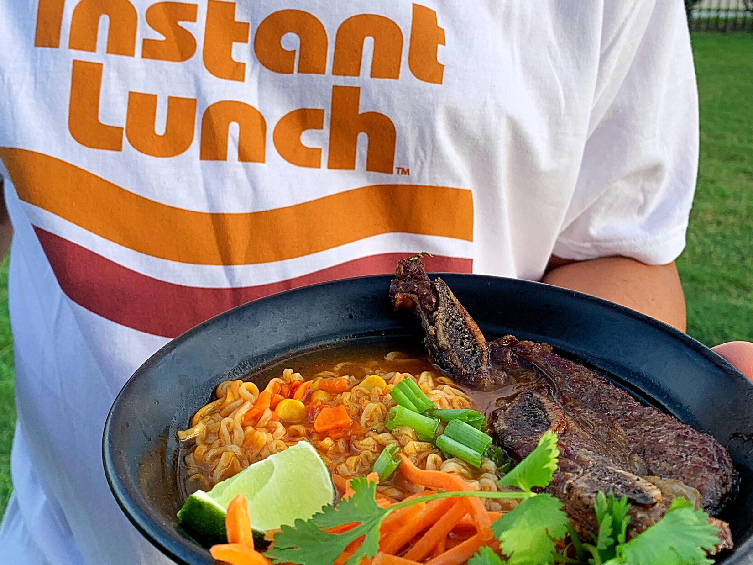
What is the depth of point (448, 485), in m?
0.37
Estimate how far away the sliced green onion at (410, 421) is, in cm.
41.9
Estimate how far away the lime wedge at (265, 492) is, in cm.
37.1
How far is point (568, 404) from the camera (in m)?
0.41
